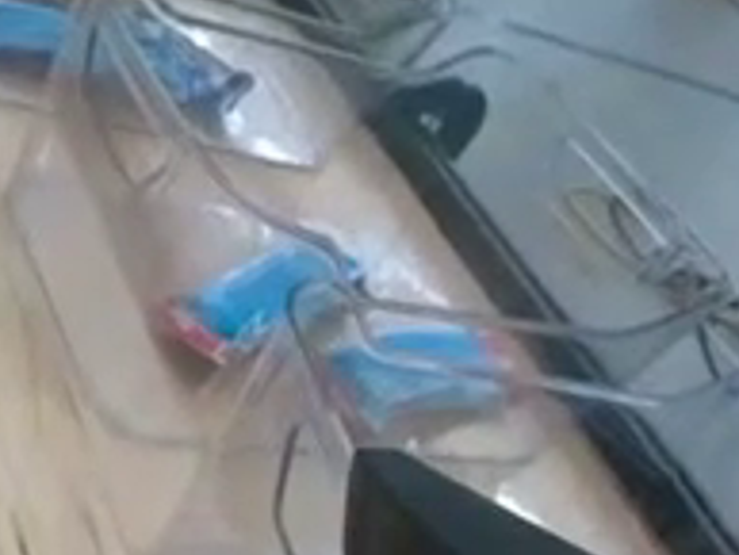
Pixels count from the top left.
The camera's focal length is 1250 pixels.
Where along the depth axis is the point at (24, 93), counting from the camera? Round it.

approximately 0.56 m

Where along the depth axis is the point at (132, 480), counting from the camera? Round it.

approximately 0.41 m

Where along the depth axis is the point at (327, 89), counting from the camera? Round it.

approximately 0.76 m

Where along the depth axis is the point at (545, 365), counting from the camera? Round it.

approximately 0.64 m

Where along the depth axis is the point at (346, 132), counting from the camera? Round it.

approximately 0.73 m

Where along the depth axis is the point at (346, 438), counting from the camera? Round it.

approximately 0.31 m

